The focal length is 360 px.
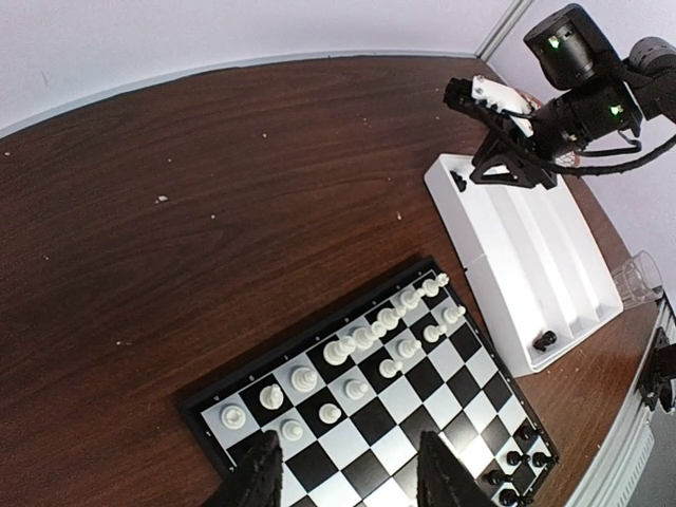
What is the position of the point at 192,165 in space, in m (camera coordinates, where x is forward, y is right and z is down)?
(0.332, -0.158, -0.102)

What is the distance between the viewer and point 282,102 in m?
0.411

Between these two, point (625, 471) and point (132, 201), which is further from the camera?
point (625, 471)

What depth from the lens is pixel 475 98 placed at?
30.6 cm

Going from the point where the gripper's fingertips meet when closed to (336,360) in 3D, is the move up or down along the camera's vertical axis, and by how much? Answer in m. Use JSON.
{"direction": "down", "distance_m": 0.024}

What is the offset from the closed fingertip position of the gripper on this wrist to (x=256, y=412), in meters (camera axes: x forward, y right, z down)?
(0.152, -0.069, 0.057)

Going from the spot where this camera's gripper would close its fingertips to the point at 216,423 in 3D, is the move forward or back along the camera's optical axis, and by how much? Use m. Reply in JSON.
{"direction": "forward", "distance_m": 0.139}

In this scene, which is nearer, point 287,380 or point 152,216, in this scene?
point 287,380

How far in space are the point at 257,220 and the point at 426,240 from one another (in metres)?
0.186

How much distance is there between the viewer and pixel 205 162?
339 millimetres

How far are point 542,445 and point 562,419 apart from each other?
2.65 inches

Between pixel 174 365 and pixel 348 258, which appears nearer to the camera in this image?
pixel 174 365

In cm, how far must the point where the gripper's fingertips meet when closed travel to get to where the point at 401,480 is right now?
21.2

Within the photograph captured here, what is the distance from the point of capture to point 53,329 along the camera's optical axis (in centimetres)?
22.4

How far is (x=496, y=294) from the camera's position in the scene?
0.348 metres

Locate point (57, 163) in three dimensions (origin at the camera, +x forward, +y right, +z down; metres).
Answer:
(0.277, -0.303, -0.107)

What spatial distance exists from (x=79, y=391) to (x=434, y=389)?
30.4 centimetres

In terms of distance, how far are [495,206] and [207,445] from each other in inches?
17.14

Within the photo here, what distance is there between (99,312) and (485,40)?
0.908 meters

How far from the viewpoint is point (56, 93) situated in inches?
11.68

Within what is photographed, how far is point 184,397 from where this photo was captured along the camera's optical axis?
0.245 meters

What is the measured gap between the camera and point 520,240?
16.69 inches

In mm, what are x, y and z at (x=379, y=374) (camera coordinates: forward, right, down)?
(291, 28, 93)

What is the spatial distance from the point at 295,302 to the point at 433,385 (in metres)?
0.146

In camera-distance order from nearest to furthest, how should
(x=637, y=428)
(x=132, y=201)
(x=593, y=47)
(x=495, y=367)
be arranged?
(x=593, y=47) → (x=132, y=201) → (x=495, y=367) → (x=637, y=428)

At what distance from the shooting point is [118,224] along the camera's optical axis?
28.0 centimetres

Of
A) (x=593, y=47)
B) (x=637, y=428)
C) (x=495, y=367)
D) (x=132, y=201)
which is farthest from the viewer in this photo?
(x=637, y=428)
